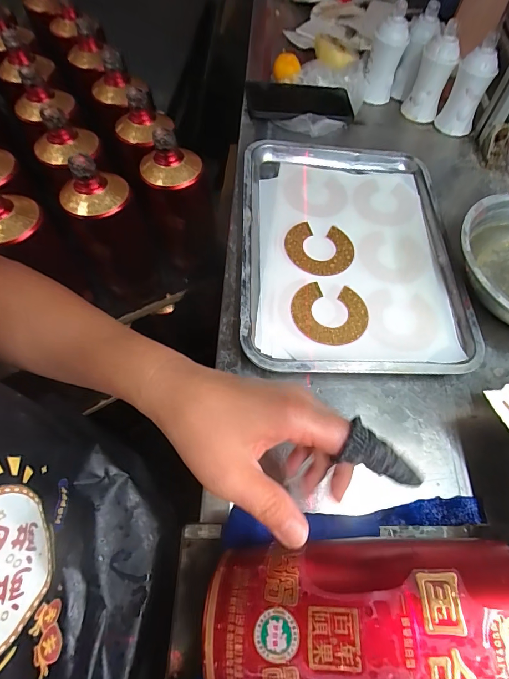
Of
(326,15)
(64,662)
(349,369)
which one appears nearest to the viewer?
(64,662)

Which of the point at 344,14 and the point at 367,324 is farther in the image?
the point at 344,14

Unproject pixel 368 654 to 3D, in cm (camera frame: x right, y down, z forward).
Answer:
(5.3, 14.6, 15.2)

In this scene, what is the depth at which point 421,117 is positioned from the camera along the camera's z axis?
59.6 centimetres

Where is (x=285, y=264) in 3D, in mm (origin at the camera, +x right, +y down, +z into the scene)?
(37, -86, 418)

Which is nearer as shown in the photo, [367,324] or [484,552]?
[484,552]

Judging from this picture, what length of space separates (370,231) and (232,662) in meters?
0.447

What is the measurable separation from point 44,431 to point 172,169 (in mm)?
330

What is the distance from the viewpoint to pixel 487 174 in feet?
1.790

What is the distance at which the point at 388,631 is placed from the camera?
0.504 ft

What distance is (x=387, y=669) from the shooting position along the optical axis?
148 mm

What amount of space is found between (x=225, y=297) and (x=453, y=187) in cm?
45.2

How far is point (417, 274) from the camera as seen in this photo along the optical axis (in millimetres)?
424

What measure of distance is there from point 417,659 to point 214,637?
9.9 centimetres

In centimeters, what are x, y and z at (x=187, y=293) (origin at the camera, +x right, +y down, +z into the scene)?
(-10.7, -7.3, 59.6)

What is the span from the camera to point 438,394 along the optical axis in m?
0.349

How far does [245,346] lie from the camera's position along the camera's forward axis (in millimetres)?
344

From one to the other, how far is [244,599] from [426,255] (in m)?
0.421

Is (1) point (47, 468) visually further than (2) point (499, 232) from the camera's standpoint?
No

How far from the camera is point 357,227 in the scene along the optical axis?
1.504ft

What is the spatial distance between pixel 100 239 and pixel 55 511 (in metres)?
0.328

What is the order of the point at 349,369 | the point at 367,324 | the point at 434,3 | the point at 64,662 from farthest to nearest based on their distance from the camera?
1. the point at 434,3
2. the point at 367,324
3. the point at 349,369
4. the point at 64,662

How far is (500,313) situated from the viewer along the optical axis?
369 millimetres
